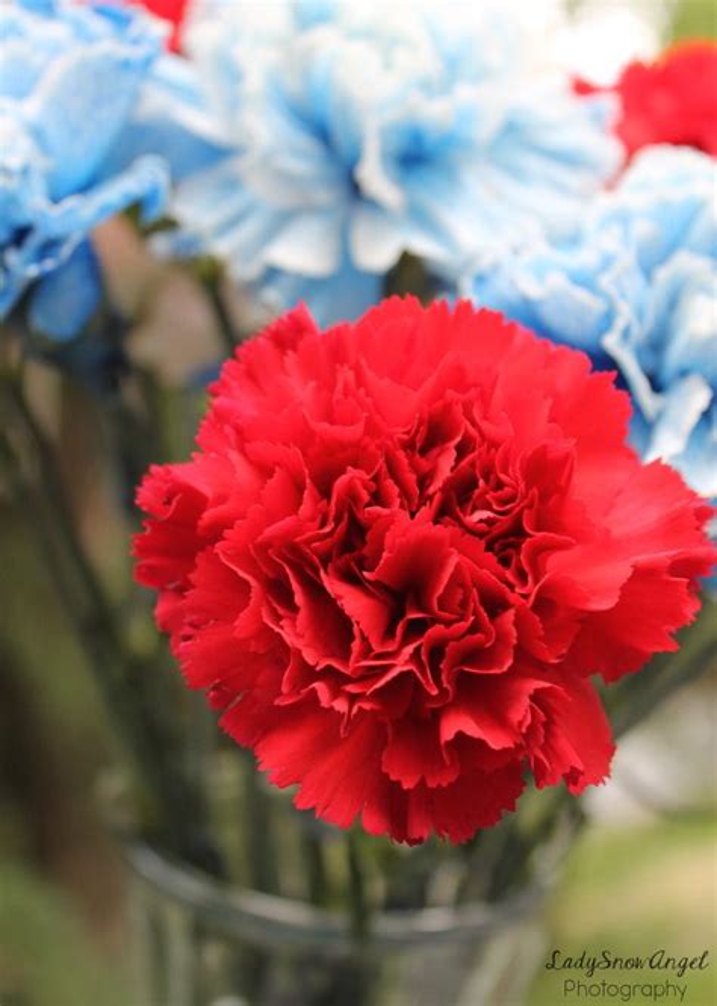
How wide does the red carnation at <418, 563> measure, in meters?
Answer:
0.067 metres
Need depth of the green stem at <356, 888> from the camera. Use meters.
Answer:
0.334 metres
